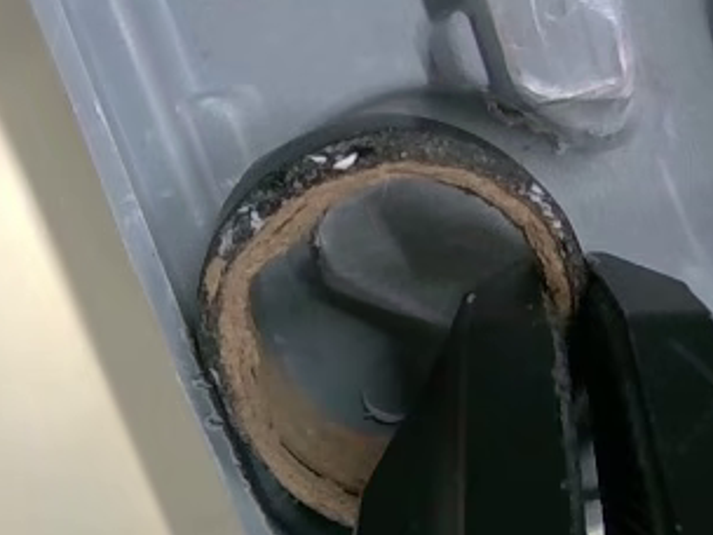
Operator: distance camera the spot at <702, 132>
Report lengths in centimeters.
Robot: 10.3 cm.
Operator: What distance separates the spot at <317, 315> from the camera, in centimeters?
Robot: 10.6 cm.
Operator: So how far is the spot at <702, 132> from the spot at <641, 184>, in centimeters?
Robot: 1.0 cm.
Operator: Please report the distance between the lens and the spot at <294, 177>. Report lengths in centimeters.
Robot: 9.8 cm.
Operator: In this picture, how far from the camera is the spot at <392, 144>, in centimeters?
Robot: 9.6 cm.
